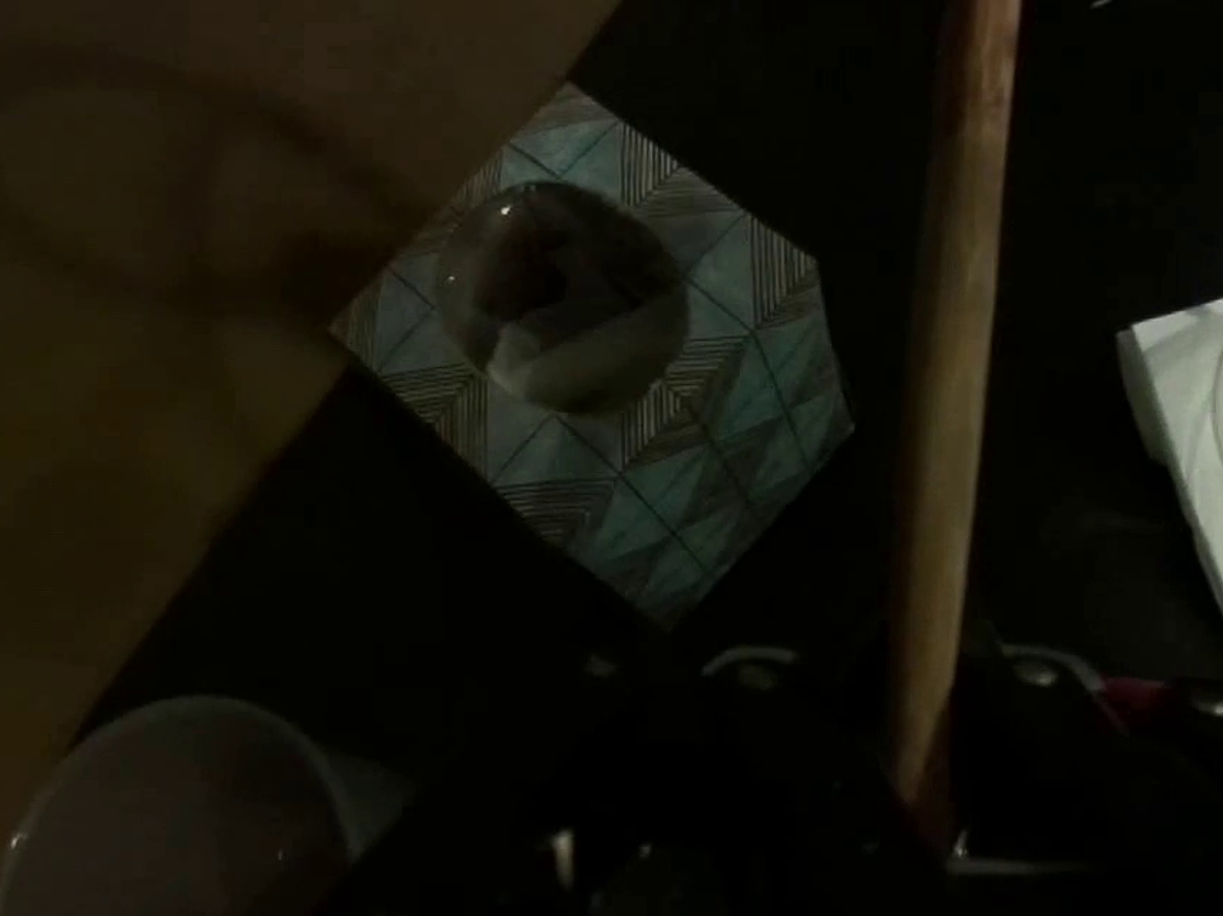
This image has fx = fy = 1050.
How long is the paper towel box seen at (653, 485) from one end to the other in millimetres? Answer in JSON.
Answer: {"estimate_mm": 162}
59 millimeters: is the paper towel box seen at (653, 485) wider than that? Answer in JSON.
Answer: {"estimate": true}
